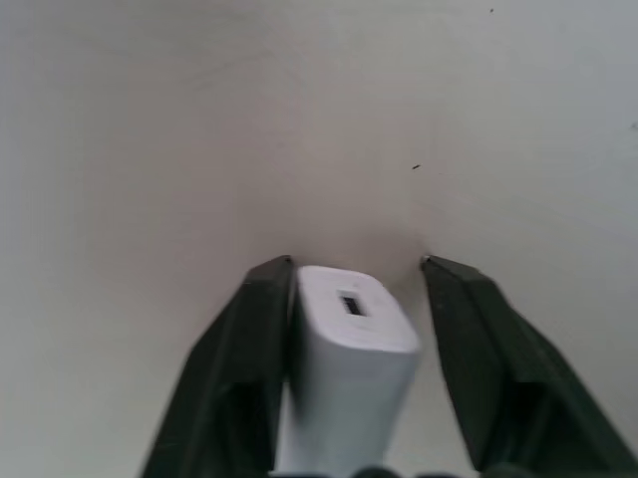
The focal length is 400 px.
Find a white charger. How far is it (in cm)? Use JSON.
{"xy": [349, 358], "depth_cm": 7.6}
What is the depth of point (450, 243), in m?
0.107
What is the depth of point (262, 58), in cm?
9.3
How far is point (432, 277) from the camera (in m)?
0.101
